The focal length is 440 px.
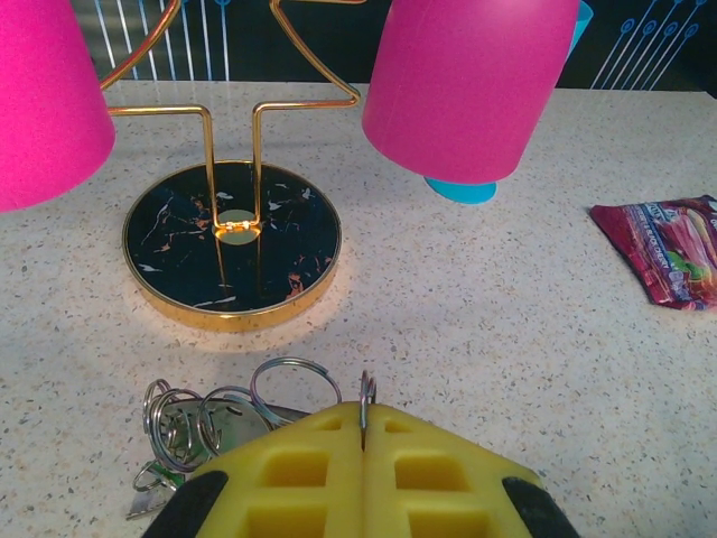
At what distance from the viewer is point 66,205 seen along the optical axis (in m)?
0.334

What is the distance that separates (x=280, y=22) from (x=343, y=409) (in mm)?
207

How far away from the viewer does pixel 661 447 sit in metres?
0.287

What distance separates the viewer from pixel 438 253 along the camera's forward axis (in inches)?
14.40

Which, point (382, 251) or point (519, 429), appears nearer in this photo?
point (519, 429)

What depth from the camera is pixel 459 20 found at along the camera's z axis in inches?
6.16

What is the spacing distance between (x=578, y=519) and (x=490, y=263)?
0.626ft

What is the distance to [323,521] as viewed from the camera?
5.6cm

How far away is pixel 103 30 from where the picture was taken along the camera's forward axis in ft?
1.346

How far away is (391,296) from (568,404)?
5.63 inches

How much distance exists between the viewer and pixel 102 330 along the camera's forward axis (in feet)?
0.905

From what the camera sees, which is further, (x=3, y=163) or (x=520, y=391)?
(x=520, y=391)

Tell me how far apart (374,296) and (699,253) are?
0.297 meters

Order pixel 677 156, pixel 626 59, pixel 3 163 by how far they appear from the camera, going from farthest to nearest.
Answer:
pixel 626 59, pixel 677 156, pixel 3 163

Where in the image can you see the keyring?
[366, 390]

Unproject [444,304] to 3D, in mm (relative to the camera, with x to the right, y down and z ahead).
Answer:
(65, 27, 334)

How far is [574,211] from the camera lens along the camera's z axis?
43.3 cm

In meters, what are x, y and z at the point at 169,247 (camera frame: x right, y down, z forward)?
(-0.130, -0.015, 0.299)
